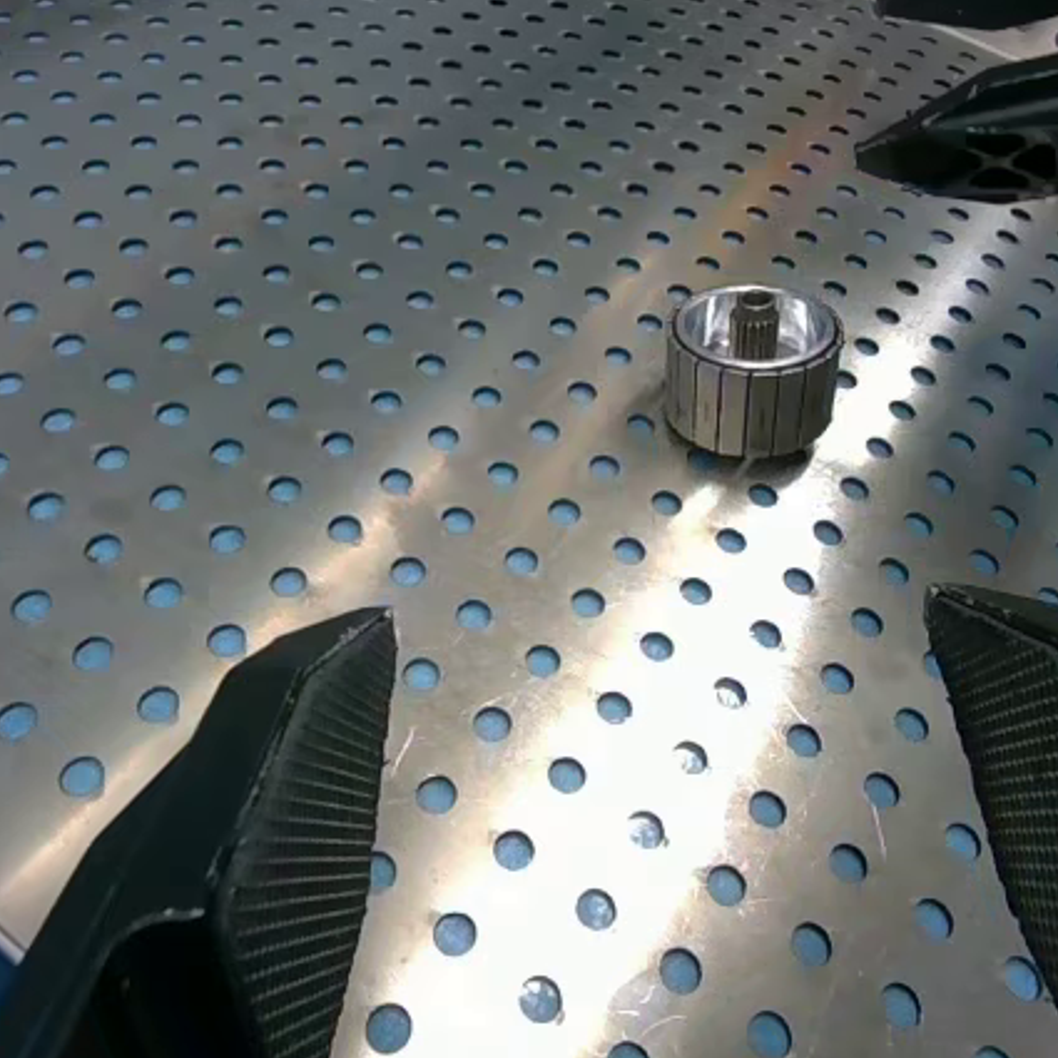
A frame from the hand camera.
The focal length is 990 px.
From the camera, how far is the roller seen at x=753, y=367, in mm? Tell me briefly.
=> Roughly 237 mm.
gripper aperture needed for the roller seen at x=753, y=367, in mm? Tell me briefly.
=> Close to 43 mm.
